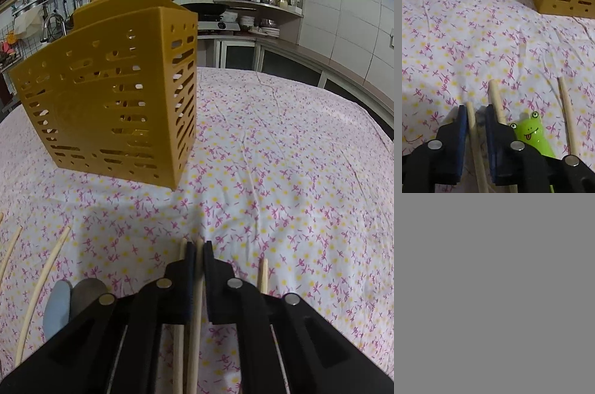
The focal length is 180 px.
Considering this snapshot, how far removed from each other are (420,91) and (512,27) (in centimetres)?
10.3

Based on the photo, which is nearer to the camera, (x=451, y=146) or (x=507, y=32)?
(x=451, y=146)

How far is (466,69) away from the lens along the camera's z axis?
13.7 cm

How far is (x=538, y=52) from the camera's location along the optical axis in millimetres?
152

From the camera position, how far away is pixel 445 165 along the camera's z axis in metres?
0.072

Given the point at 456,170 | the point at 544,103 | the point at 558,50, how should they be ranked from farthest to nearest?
the point at 558,50, the point at 544,103, the point at 456,170

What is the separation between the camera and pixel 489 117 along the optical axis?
11.2 cm

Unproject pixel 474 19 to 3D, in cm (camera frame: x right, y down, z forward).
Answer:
(-2.2, -7.5, 16.0)

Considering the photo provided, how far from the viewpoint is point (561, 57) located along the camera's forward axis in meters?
0.153

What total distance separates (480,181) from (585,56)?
14.2 centimetres

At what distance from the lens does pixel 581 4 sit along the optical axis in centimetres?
16.7

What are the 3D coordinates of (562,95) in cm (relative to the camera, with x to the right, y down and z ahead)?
(5.2, 0.0, 13.9)

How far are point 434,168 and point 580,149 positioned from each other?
0.340ft

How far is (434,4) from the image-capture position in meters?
0.163

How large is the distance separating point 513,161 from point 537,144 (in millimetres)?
34

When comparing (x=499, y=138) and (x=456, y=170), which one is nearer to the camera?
(x=456, y=170)

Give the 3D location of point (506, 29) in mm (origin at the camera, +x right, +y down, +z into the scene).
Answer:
(9, -62, 159)

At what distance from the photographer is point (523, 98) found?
134 mm

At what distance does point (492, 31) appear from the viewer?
0.156 m

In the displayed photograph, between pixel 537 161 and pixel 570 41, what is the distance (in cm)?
13.3

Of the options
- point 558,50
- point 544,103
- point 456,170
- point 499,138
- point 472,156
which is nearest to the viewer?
point 456,170

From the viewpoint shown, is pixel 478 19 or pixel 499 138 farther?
pixel 478 19

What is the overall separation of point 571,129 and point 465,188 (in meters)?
0.086
